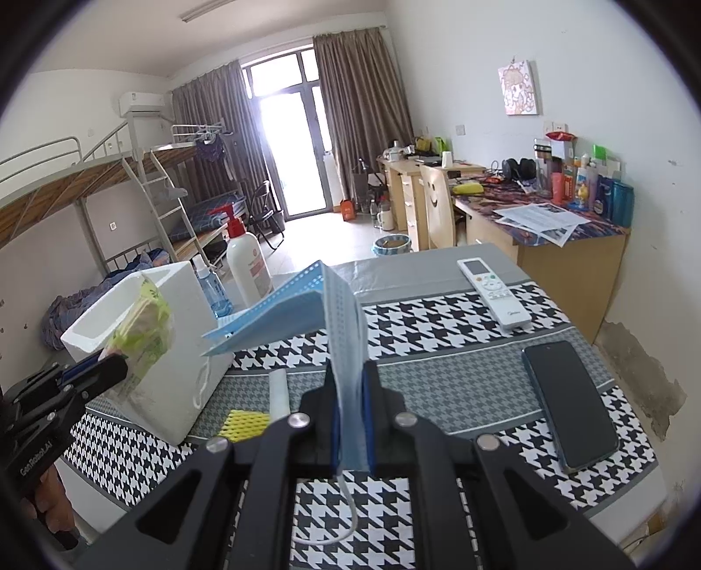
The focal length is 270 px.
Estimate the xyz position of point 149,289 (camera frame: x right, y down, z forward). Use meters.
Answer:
(-0.133, -0.006, 0.142)

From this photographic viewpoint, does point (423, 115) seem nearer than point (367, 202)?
Yes

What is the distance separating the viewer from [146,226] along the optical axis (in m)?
2.521

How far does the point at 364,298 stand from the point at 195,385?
0.291m

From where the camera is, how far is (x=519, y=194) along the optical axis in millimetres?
855

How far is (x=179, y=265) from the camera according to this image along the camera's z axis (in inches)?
11.14

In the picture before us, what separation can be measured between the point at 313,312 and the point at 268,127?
417.2 cm

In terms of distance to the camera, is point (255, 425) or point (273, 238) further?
point (273, 238)

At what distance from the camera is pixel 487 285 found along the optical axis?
377mm

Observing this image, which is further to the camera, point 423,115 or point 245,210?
point 245,210

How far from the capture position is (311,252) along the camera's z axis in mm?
2687

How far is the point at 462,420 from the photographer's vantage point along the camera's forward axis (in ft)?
0.756

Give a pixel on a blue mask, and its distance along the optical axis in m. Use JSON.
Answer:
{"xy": [338, 325], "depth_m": 0.109}

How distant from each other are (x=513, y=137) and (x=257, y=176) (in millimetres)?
3346

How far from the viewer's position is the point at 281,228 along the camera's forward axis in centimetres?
342.7

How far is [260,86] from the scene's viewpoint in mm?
2864

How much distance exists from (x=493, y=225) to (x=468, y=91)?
1.531 meters

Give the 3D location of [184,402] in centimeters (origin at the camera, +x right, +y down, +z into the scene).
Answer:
(-20.1, 12.5, 26.2)
